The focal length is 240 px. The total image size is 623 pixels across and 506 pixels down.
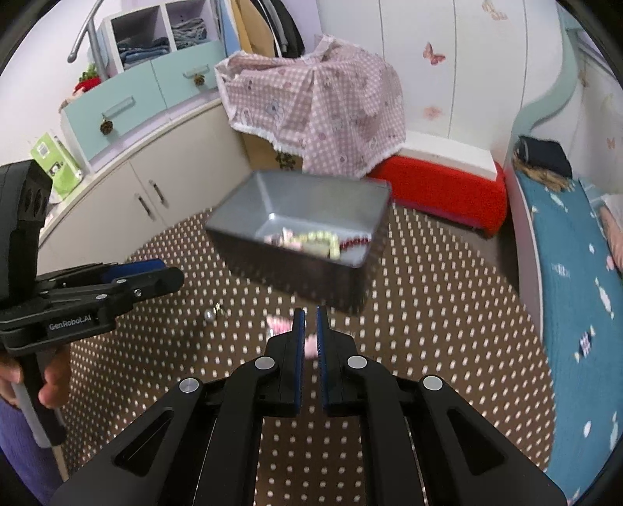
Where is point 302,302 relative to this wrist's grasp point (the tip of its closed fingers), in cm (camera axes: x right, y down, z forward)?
(-0.5, 0.1, 8.1)

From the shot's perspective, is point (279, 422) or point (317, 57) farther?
point (317, 57)

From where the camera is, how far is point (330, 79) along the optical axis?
0.617m

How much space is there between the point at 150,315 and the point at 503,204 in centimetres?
134.3

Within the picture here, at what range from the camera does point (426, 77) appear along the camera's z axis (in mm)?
899

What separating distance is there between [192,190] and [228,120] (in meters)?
0.327

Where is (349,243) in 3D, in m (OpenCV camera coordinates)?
(0.042, -0.017, 0.238)

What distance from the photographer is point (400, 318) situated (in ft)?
0.602

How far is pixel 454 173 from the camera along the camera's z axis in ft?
3.049

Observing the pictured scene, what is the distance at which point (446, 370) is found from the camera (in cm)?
14.7

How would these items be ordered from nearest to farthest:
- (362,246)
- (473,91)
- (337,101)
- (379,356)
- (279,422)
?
(279,422), (379,356), (362,246), (337,101), (473,91)

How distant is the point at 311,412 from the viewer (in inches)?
5.81

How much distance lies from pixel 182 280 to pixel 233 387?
0.389ft

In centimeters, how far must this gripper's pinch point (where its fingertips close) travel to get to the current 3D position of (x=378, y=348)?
7.6

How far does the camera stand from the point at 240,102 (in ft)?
2.560

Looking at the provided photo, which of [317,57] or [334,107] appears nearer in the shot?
[334,107]

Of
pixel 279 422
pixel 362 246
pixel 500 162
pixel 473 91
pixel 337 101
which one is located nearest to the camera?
pixel 279 422

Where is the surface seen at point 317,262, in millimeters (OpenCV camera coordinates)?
(7, 2, 156)

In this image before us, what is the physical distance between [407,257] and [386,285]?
3.8 cm

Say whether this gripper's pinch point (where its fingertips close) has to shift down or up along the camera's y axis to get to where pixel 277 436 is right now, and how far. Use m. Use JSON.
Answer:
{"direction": "down", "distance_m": 0.090}

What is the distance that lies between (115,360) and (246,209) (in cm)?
23.2

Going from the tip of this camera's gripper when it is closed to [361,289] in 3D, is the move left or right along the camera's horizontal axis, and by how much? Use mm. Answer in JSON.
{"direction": "right", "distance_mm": 37}

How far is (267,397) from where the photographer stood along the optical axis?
0.209 feet

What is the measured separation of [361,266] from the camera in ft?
0.474

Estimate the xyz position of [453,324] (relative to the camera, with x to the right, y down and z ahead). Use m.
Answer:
(0.123, 0.054, 0.170)

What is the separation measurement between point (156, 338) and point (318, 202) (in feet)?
0.724

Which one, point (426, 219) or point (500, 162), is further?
point (500, 162)
